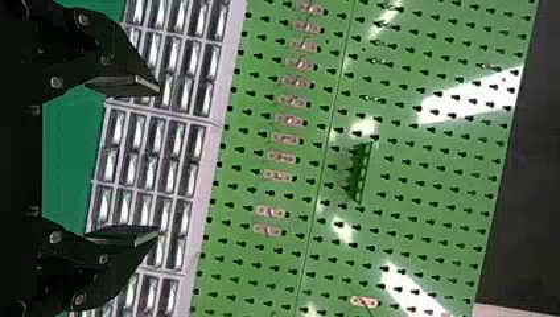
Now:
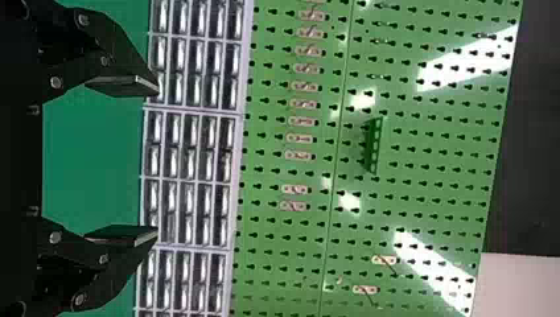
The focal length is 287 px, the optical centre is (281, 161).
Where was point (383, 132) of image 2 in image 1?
[373, 159]
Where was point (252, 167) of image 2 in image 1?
[226, 183]
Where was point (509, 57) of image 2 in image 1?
[513, 91]
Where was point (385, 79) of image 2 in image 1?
[379, 102]
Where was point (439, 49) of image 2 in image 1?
[439, 76]
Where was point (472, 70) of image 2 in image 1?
[474, 102]
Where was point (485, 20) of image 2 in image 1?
[489, 50]
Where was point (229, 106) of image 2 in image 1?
[201, 112]
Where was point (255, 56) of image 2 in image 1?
[241, 63]
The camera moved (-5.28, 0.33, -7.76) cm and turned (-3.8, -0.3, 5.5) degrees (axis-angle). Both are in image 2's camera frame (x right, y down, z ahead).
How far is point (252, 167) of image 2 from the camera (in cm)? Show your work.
In image 1: (226, 183)
Lens distortion: small
With the camera's turn undone = (226, 183) rotated by (3.8, 0.3, -5.5) degrees = (229, 169)
Disparity in x = 229 - 252 = -23 px
Pixels from centre = 229 - 281 = -52 px
Depth = (focal length × move right - pixels from centre × move ahead) / disparity = (287 × (-5.28) - (-52) × (-7.76)) / (-23) = (-1515.36 - 403.52) / (-23) = -1918.88 / (-23) = 83.4 cm
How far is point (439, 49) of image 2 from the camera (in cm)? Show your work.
In image 1: (439, 76)
Lens distortion: small
With the camera's turn undone = (439, 76) rotated by (3.8, 0.3, -5.5) degrees = (435, 39)
Disparity in y = 39 - 49 = -10 px
Pixels from centre = 39 - 161 = -122 px
Depth = (focal length × move down - pixels from centre × move ahead) / disparity = (287 × 0.33 - (-122) × (-7.76)) / (-10) = (94.71 - 946.72) / (-10) = -852.01 / (-10) = 85.2 cm
